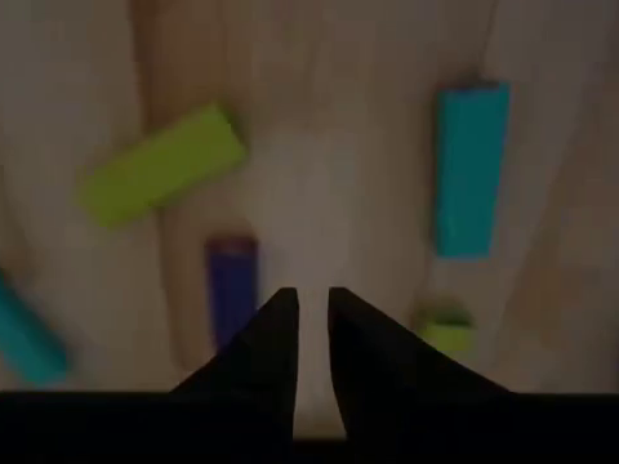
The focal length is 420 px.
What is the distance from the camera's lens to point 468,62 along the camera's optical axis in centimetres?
17.4

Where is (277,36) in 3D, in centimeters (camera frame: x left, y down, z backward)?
(1.3, -7.7, -16.5)

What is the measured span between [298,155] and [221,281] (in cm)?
7.3

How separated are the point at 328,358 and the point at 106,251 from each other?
0.140 meters

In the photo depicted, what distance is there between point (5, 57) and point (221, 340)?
16.6 centimetres

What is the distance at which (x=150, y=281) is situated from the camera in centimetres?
21.7

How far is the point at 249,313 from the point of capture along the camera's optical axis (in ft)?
0.714

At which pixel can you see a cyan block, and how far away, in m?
(467, 168), 0.181 m

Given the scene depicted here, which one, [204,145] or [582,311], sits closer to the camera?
[204,145]

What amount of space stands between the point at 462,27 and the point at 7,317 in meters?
0.256

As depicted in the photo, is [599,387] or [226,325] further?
[599,387]

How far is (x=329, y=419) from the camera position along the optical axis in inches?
10.89

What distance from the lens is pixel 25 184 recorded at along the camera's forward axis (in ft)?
0.613

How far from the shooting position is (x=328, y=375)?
257 mm

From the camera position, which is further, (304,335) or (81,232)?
(304,335)

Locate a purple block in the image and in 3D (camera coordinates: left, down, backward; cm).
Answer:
(231,290), at (4.0, 3.0, -20.9)

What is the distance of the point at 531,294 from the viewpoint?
0.234 meters

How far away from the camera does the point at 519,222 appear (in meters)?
0.212

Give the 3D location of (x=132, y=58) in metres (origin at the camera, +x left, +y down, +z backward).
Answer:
(0.072, -0.071, -0.164)

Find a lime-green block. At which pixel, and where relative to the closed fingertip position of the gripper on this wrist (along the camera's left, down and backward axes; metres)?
[163, 164], offset (0.063, -0.049, -0.063)
